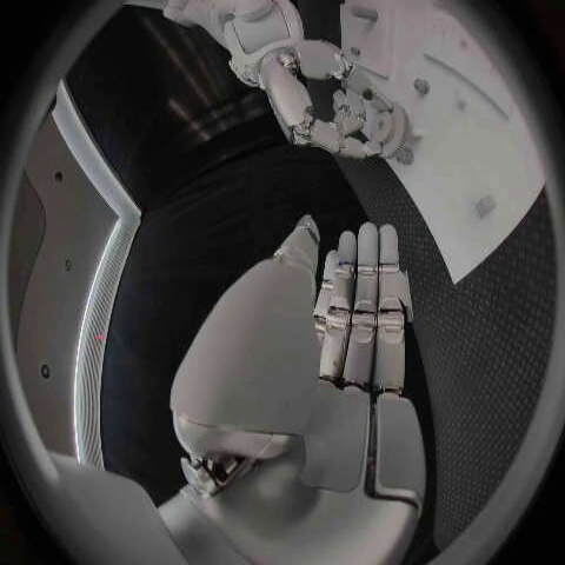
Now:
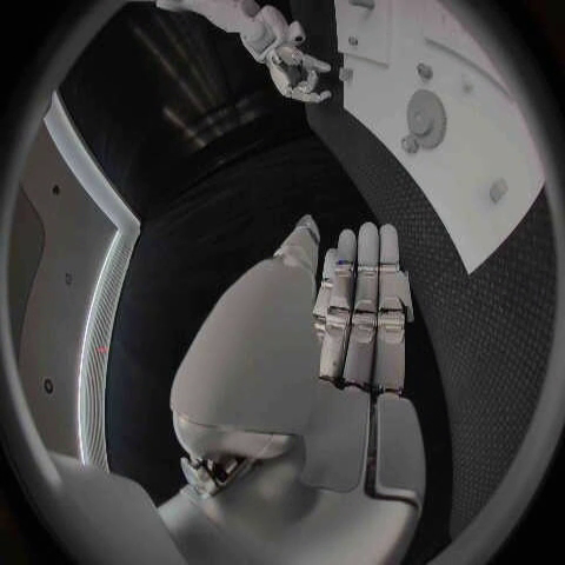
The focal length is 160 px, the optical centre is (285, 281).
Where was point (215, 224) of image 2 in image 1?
[216, 218]
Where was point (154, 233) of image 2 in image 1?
[155, 224]
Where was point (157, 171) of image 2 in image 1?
[159, 162]
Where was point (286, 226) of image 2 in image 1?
[285, 225]
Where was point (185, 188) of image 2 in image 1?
[187, 181]
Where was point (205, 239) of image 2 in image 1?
[205, 233]
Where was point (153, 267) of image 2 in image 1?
[153, 258]
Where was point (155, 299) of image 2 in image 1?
[154, 290]
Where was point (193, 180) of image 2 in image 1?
[195, 174]
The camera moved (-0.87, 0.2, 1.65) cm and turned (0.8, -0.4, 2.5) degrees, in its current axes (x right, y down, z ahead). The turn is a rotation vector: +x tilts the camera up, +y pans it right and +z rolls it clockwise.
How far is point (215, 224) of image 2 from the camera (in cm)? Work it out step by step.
In image 1: (216, 218)
Lens distortion: too large to triangulate
Estimated depth ≈ 99.3 cm
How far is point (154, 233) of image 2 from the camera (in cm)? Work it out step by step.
In image 1: (155, 224)
Lens distortion: too large to triangulate
Estimated depth ≈ 121.1 cm
